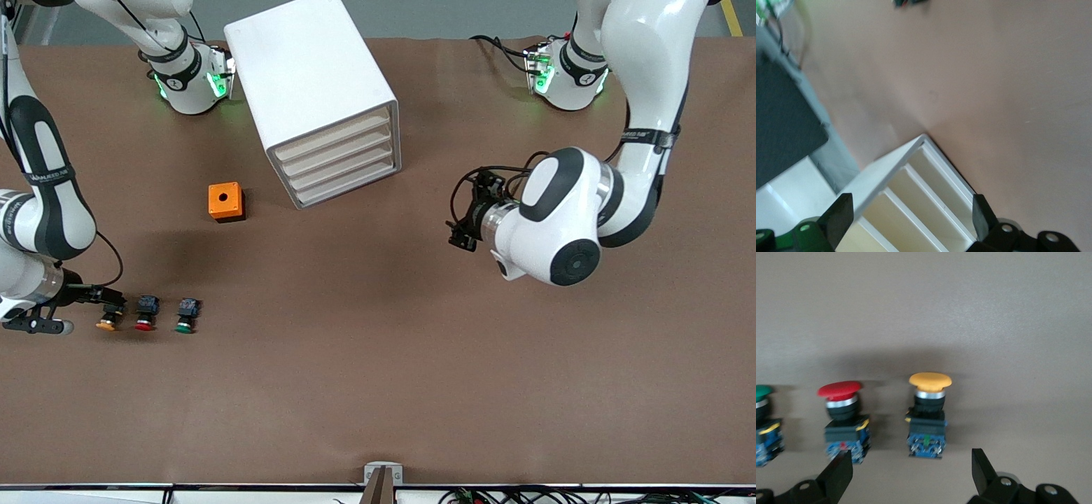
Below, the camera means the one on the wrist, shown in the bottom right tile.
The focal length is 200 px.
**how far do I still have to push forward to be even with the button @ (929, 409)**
2.9cm

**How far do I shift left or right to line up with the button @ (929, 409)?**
1.5cm to the right

